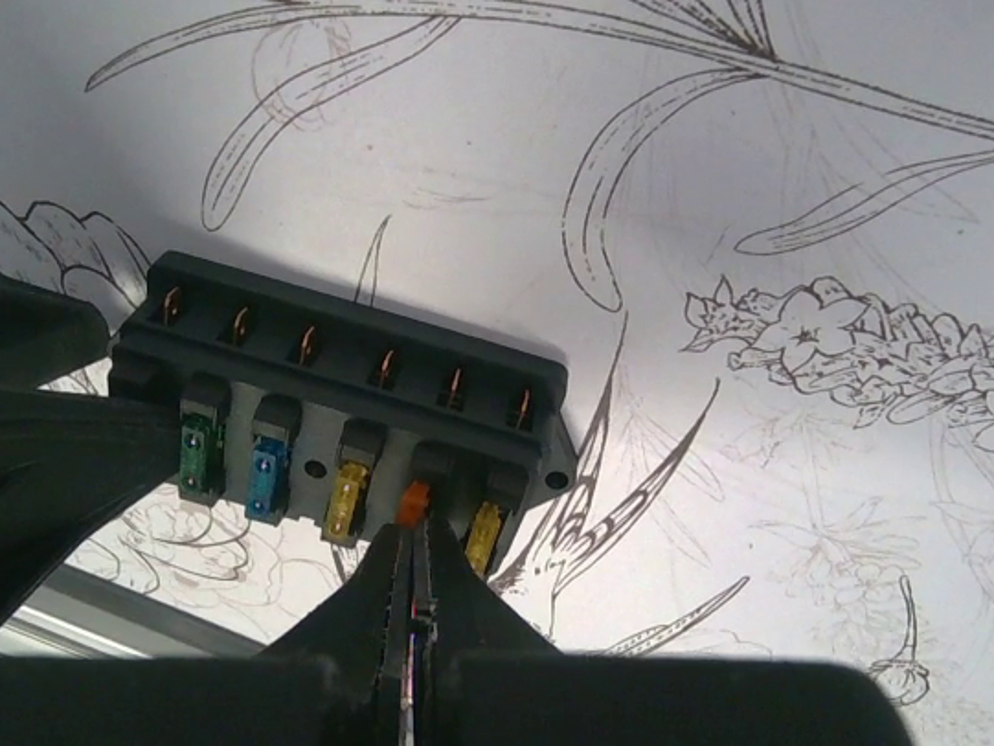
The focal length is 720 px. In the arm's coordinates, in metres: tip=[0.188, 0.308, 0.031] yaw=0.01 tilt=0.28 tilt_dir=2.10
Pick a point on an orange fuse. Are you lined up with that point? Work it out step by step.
Orange fuse: pixel (417, 498)
Where the gripper would land: (420, 431)
Offset right in the picture ≈ 0.004 m
Offset up in the picture ≈ 0.010 m, ignoring height (the point only appears below the landing spot because of the viewpoint)
Picture right, in the arm's axes = (cos(yaw), sin(yaw)) = (cos(0.01), sin(0.01)) = (1.000, 0.010)
Picture up, in the arm's axes = (-sin(yaw), cos(yaw)) = (-0.010, 1.000)
Move = offset right × picture right + offset up × picture up = 0.004 × (1.000, 0.010) + 0.010 × (-0.010, 1.000) = (0.004, 0.010) m
New position = tip + move = (0.188, 0.308) + (0.004, 0.010) = (0.192, 0.318) m
Length of the move = √(0.004² + 0.010²) = 0.011 m
Lined up (within 0.02 m)? 0.011 < 0.02, so yes
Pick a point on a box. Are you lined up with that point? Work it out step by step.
Box: pixel (355, 379)
Where the gripper would land: (420, 431)
Offset right in the picture ≈ -0.011 m
Offset up in the picture ≈ 0.026 m
Picture right, in the arm's axes = (cos(yaw), sin(yaw)) = (cos(0.01), sin(0.01)) = (1.000, 0.010)
Picture up, in the arm's axes = (-sin(yaw), cos(yaw)) = (-0.010, 1.000)
Move = offset right × picture right + offset up × picture up = -0.011 × (1.000, 0.010) + 0.026 × (-0.010, 1.000) = (-0.011, 0.026) m
New position = tip + move = (0.188, 0.308) + (-0.011, 0.026) = (0.177, 0.334) m
Length of the move = √((-0.011)² + 0.026²) = 0.028 m
Lined up (within 0.02 m)? 0.028 ≥ 0.02, so no
